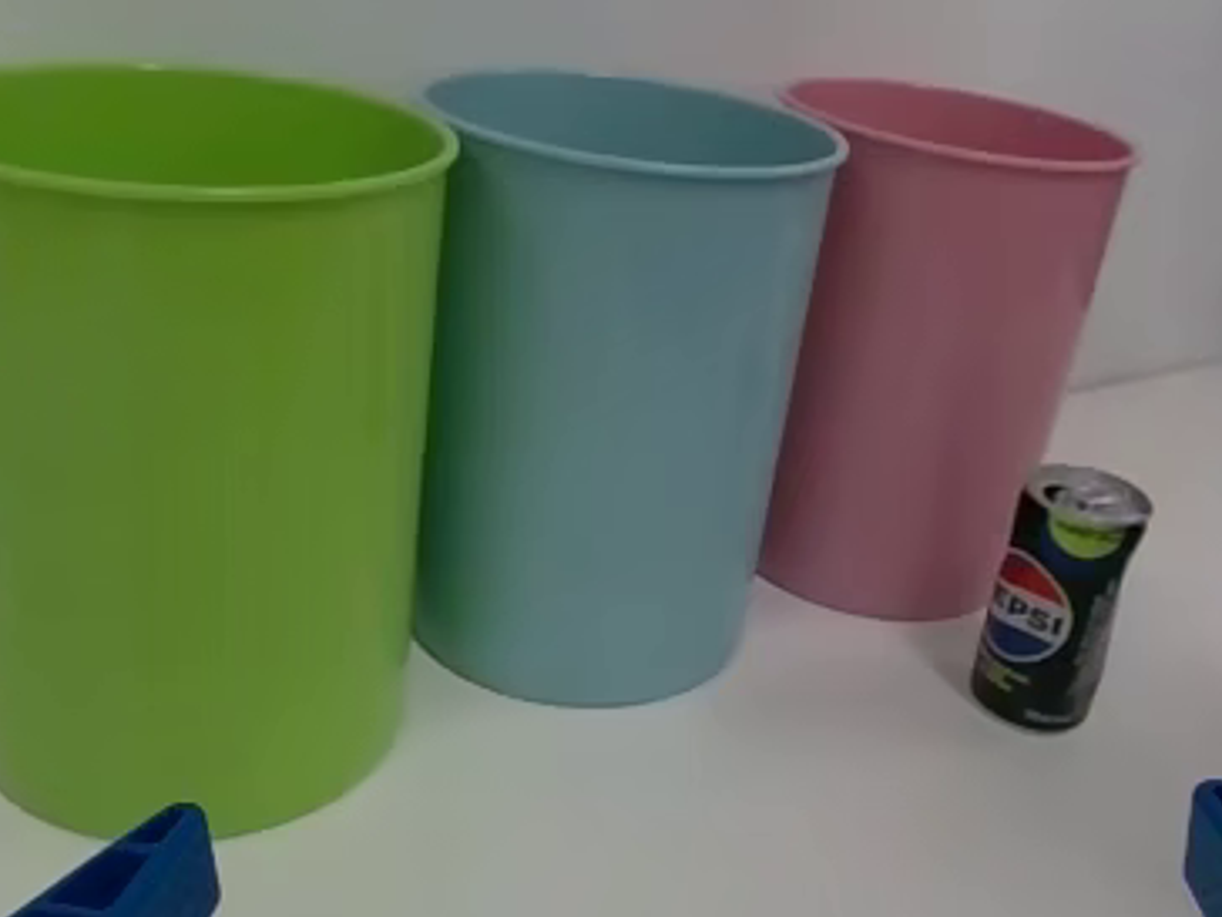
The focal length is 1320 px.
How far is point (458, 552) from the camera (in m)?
0.513
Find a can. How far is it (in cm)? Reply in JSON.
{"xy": [1059, 596], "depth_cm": 52.8}
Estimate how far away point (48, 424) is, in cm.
36.7
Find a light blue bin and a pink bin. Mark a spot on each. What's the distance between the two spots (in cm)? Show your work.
Light blue bin: pixel (612, 371), depth ~ 46.1 cm
Pink bin: pixel (938, 340), depth ~ 57.0 cm
Offset in the image plane ~ 13.4 cm
Depth offset = 57.0 - 46.1 = 10.9 cm
Distance = sqrt(offset in the image plane**2 + depth offset**2) = sqrt(13.4**2 + 10.9**2) = 17.3 cm
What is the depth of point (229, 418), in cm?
37.4
